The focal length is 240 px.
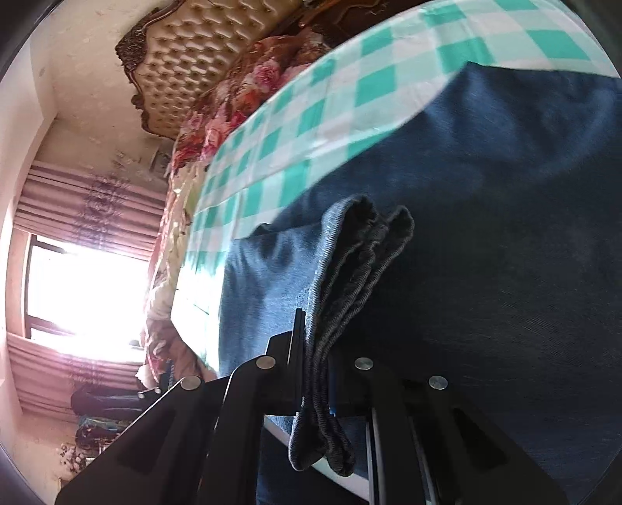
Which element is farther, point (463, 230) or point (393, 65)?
point (393, 65)

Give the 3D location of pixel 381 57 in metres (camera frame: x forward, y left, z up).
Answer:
(0.220, -0.089, 0.259)

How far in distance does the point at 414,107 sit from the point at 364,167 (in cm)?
8.2

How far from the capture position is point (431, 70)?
16.3 cm

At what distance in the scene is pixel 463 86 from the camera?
11.4 cm

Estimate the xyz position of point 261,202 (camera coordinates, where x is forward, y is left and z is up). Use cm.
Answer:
(35.4, 7.8, 8.4)

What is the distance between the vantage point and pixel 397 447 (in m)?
0.045

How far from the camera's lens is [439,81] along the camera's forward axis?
0.155m

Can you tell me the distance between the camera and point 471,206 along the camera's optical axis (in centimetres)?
11.7

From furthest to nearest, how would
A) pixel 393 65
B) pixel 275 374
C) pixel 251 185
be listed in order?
1. pixel 251 185
2. pixel 393 65
3. pixel 275 374

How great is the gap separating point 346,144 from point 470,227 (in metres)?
0.166

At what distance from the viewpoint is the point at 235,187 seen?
47.4 centimetres

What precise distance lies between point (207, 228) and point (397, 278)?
526mm

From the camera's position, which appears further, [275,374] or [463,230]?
[463,230]

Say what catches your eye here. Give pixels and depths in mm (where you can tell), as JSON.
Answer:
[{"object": "bright window", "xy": [82, 288]}, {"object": "pants", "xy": [486, 253], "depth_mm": 107}, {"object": "cloth", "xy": [331, 105], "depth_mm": 277}]

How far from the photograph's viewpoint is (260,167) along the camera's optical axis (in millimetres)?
395

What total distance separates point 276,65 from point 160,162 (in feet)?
7.301

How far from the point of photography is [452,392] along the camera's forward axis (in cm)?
6.2
